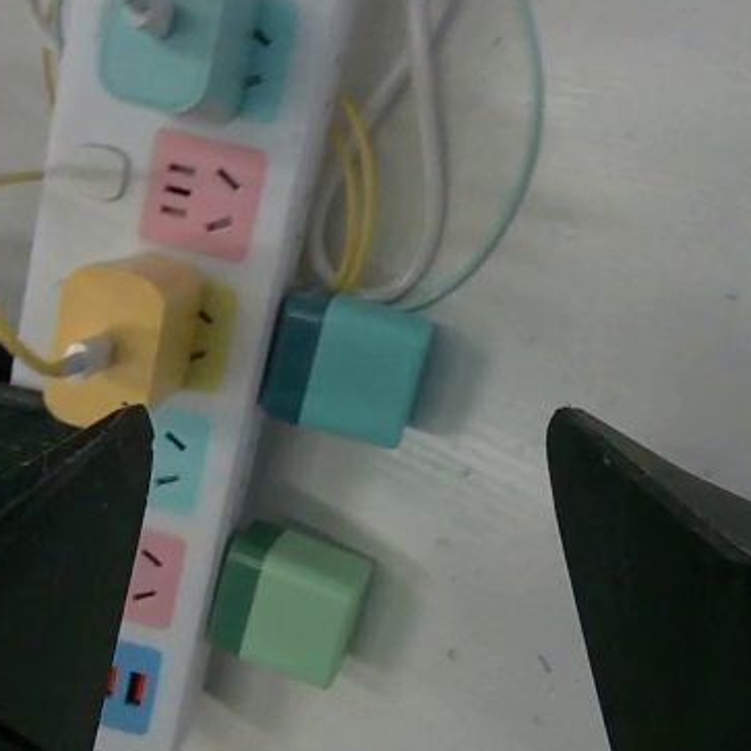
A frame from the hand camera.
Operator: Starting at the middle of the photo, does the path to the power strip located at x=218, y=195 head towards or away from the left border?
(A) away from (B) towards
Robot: (B) towards
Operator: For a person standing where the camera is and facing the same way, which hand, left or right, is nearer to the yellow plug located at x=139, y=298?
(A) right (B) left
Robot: (B) left
